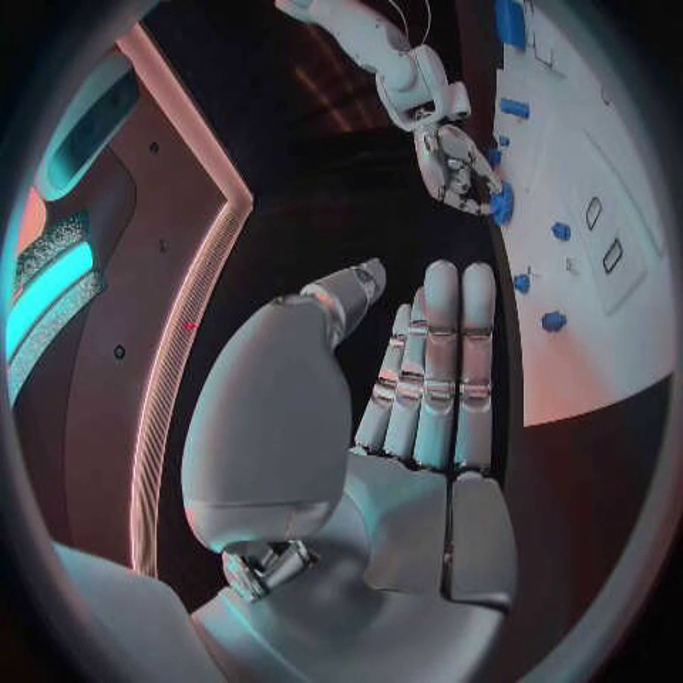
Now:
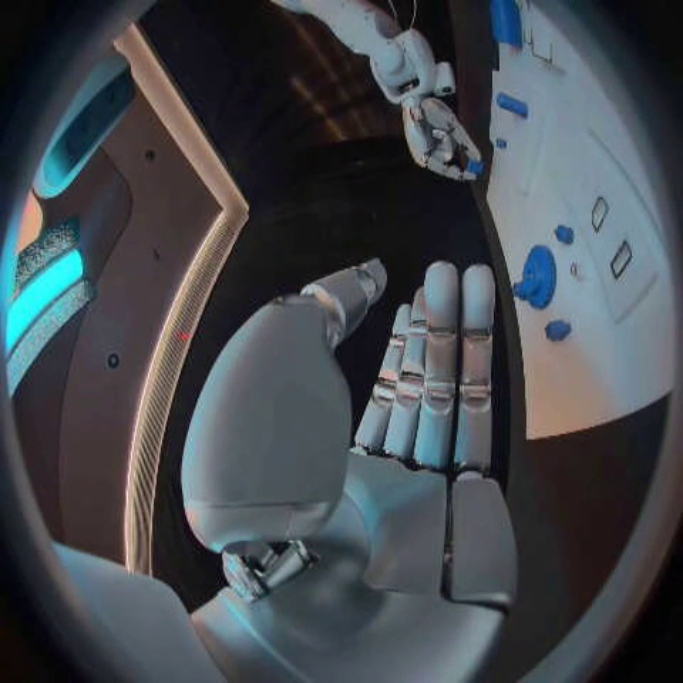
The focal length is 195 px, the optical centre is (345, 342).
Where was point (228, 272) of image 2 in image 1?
[233, 263]
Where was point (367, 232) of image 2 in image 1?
[372, 223]
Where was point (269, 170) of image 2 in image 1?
[273, 161]
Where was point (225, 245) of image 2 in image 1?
[229, 236]
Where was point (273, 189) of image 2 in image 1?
[278, 180]
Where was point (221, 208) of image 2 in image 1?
[225, 199]
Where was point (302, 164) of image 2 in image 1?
[306, 155]
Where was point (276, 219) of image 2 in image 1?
[281, 210]
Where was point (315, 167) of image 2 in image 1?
[319, 158]
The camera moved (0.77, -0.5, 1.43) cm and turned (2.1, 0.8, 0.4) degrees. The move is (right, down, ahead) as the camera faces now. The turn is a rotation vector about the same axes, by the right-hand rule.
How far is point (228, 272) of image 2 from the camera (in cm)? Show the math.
In image 1: (233, 263)
Lens distortion: too large to triangulate
Estimated depth ≈ 115.2 cm
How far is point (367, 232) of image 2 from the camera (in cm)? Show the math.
In image 1: (372, 223)
Lens distortion: too large to triangulate
Estimated depth ≈ 86.6 cm
